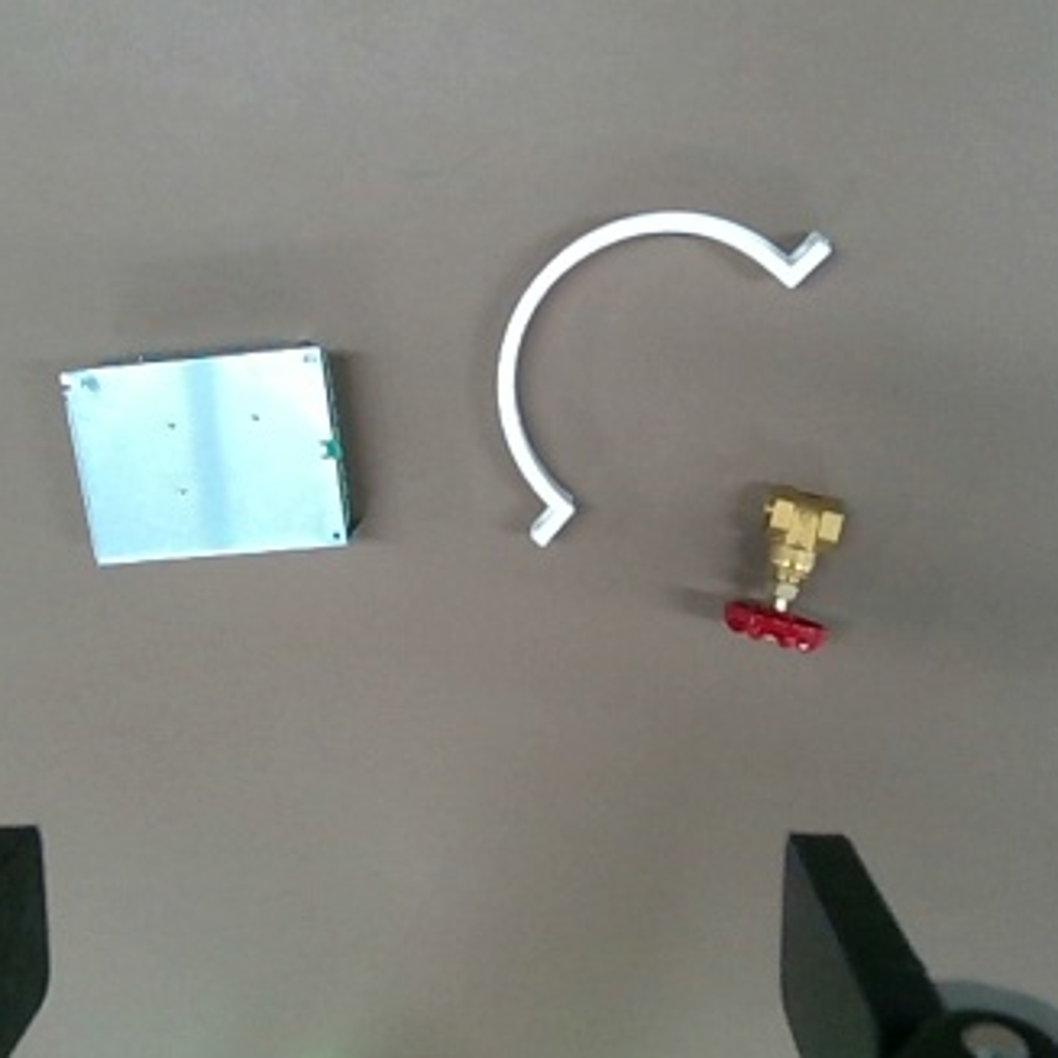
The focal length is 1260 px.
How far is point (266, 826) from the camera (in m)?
0.692
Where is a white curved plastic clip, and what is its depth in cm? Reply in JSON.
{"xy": [671, 221], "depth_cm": 58.9}
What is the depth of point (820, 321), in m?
0.605
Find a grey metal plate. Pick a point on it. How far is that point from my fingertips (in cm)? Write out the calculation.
Where the fingertips would meet: pixel (413, 902), depth ~ 16.4 cm
Grey metal plate: pixel (211, 454), depth ~ 60.8 cm
Ahead = object depth - fingertip depth = 60.8 - 16.4 = 44.4 cm
Right of the fingertips ~ -12.5 cm
Down from the fingertips ~ -4.9 cm
Distance = sqrt(ahead**2 + right**2 + down**2) = sqrt(44.4**2 + (-12.5)**2 + (-4.9)**2) = 46.4 cm
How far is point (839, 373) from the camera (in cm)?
61.0
